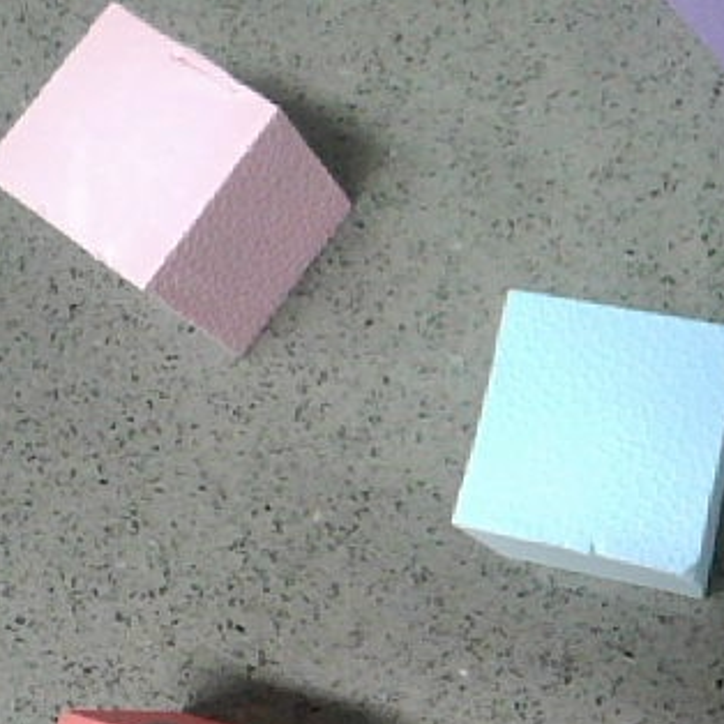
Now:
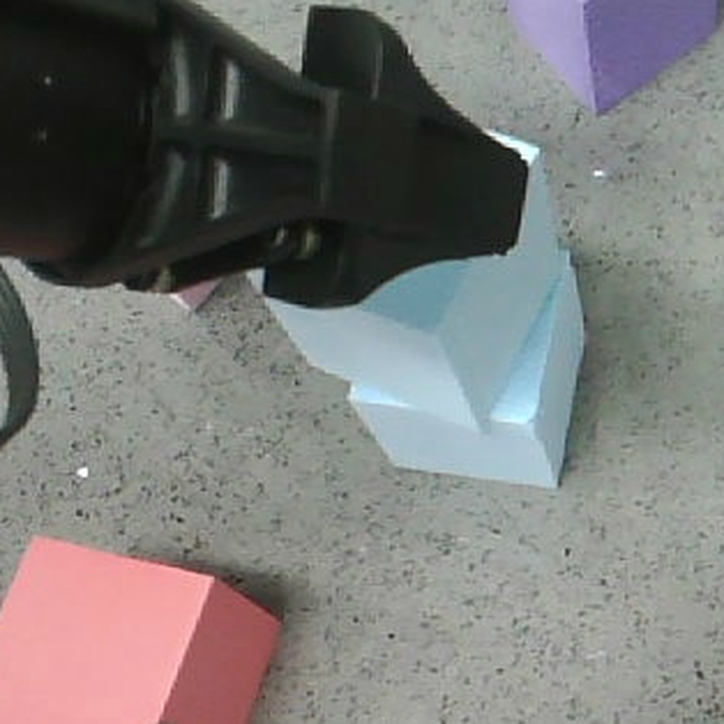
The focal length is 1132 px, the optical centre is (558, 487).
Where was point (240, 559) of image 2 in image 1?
[316, 681]
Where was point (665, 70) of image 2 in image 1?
out of view
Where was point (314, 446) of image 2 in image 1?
[399, 536]
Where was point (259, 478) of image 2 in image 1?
[333, 577]
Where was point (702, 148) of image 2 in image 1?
out of view
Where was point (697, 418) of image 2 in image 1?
out of view
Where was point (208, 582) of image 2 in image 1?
out of view
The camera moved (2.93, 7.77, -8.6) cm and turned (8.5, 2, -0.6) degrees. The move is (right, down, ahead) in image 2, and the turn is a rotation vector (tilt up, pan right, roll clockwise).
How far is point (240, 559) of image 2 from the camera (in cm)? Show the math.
Match in image 1: (316, 681)
Lens distortion: small
Without the rotation = (316, 681) rotated by (-8.5, -2, 0.6) degrees = (261, 859)
Shift in y = 859 - 559 = 300 px
Pixels from centre = 859 - 487 = 372 px
Depth = (focal length × move down - pixels from centre × move ahead) / shift = (1132 × 7.77 - 372 × (-8.6)) / 300 = (8795.64 - (-3199.2)) / 300 = 11994.84 / 300 = 40.0 cm
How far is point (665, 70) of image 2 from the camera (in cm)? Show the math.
Match in image 1: out of view, so can't triangulate
Depth by eye ≈ 45.0 cm
